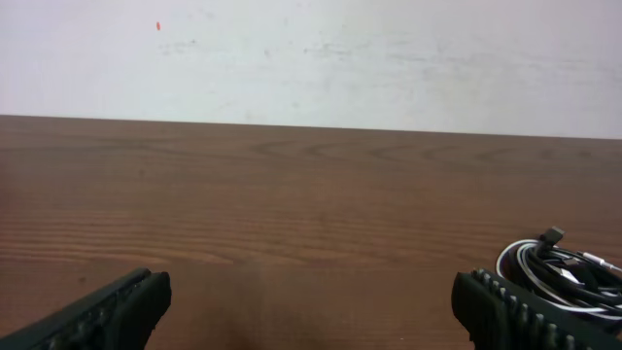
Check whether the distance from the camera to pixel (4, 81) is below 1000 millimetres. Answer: Yes
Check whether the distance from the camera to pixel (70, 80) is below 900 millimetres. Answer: Yes
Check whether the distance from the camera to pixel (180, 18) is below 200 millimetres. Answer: No
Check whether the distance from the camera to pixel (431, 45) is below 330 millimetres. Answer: No
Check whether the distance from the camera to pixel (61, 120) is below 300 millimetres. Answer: No
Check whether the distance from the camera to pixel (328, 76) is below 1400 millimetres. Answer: Yes
